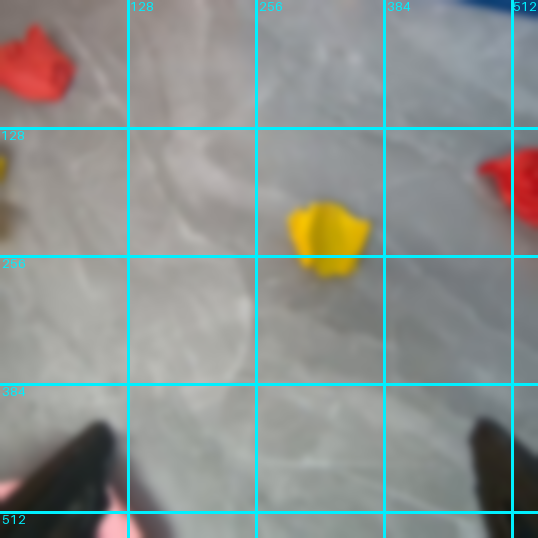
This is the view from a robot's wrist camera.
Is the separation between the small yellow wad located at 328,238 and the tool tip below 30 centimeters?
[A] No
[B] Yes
B
